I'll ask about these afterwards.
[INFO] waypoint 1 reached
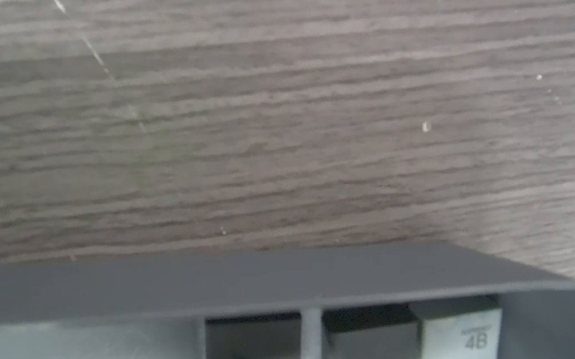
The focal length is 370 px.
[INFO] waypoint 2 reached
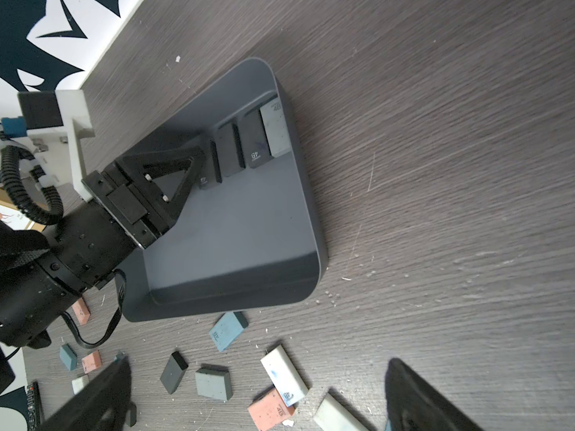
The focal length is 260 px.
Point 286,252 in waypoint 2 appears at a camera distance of 9.7 in.
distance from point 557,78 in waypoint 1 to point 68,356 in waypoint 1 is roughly 5.8 in
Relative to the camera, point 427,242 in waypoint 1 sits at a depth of 4.1 in.
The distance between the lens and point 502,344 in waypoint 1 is 4.1 in.
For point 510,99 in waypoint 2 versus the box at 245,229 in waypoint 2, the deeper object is the box at 245,229 in waypoint 2.
